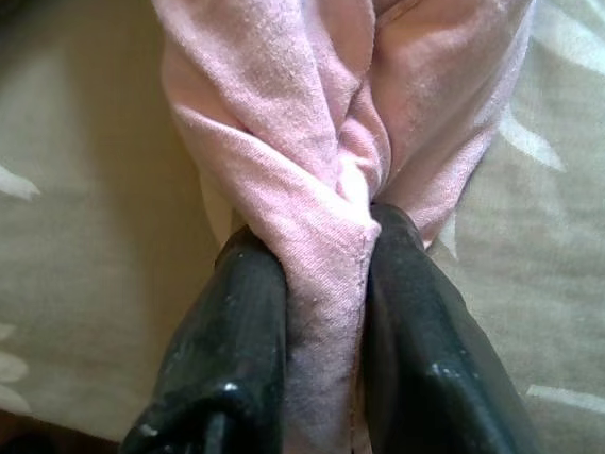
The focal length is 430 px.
**Question:** How much distance separates the camera from the spot at [264, 232] (cm)? Say it as you would aloud.
**Answer:** seven centimetres

**Question:** Could you estimate how far the spot at [60, 64] is from the camera (cm)? Say it as you would aloud.
**Answer:** eleven centimetres

**Question:** how far away is the spot at [472, 120] from the camera in this shot
Report lengths in cm. Say it as you would aloud.
**Answer:** ten centimetres

**Question:** Q: distance between the spot at [41, 145] and the spot at [264, 232] (cm)? Say it as you would aloud.
**Answer:** seven centimetres

**Question:** The spot at [346, 299] nearer to the lens than the spot at [41, 145]?
**Answer:** yes

